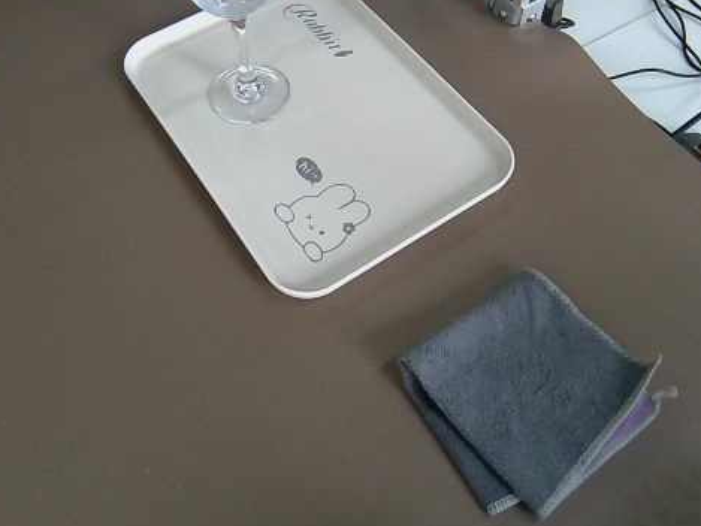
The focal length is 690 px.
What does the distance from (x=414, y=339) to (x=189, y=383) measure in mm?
156

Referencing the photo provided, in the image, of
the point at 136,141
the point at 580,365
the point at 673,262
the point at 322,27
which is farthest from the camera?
the point at 322,27

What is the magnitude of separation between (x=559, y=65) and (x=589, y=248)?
0.18m

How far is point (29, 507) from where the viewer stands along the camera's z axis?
42.7 centimetres

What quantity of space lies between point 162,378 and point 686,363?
13.81 inches

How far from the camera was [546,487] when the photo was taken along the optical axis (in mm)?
426

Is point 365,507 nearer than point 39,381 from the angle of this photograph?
Yes

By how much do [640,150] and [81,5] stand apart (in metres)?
0.53

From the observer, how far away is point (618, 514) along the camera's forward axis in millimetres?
428

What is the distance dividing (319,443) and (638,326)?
9.15 inches

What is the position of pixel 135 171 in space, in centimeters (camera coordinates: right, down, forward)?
(-17.5, -7.5, 55.1)

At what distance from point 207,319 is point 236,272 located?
4.1cm

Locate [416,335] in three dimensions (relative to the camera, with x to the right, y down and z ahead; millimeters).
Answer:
(45, 50, 483)

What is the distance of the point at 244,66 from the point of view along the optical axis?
56.4cm

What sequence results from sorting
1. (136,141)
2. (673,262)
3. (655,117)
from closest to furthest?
1. (673,262)
2. (136,141)
3. (655,117)

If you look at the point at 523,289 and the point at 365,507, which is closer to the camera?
the point at 365,507

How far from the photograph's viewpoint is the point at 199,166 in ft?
1.81

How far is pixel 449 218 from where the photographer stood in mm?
522

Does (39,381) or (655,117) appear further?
(655,117)

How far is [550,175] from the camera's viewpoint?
0.55m

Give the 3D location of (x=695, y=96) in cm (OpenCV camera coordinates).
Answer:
(35.6, -17.3, 72.1)

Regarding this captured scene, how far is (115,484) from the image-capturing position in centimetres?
43.4

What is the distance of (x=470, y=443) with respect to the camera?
0.44m
